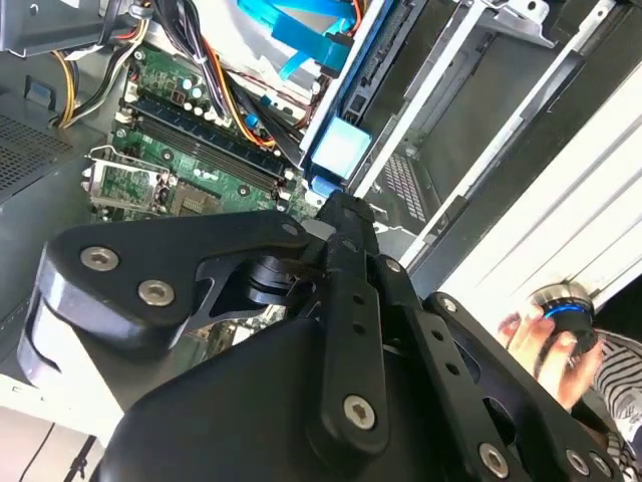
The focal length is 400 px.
From the viewpoint, the spot at pixel 282,174 is farther than the spot at pixel 615,84 by approximately 18.4 cm.
By my estimate, the round blue-ringed knob @ 563,306 is 41.8 cm from the camera.
By my estimate, the spot at pixel 369,317 is 9.1 cm from the camera.
The spot at pixel 430,417 appears at a camera distance of 8.0 cm.
The spot at pixel 17,432 lies at roughly 121.8 cm from the camera.
